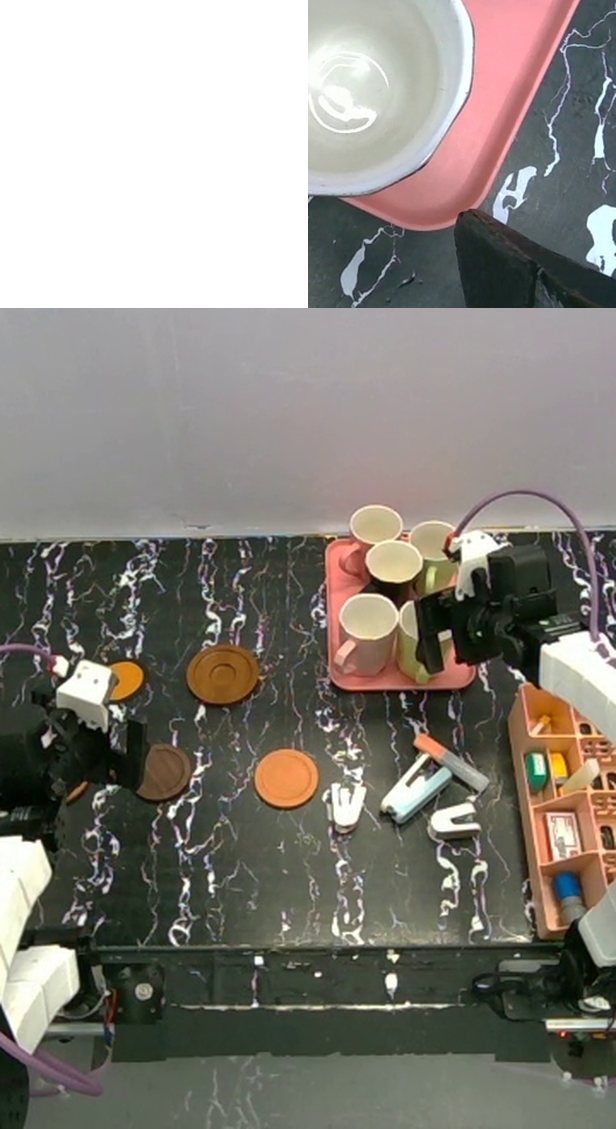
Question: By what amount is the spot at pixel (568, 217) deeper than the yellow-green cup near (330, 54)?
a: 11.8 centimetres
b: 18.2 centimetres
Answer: a: 11.8 centimetres

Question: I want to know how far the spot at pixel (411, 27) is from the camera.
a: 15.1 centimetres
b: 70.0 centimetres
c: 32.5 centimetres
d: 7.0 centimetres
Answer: a: 15.1 centimetres

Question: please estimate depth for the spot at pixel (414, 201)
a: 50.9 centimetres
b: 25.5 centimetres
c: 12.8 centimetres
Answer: b: 25.5 centimetres

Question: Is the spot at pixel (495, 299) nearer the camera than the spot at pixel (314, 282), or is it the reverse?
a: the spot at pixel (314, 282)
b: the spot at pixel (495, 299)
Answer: b: the spot at pixel (495, 299)

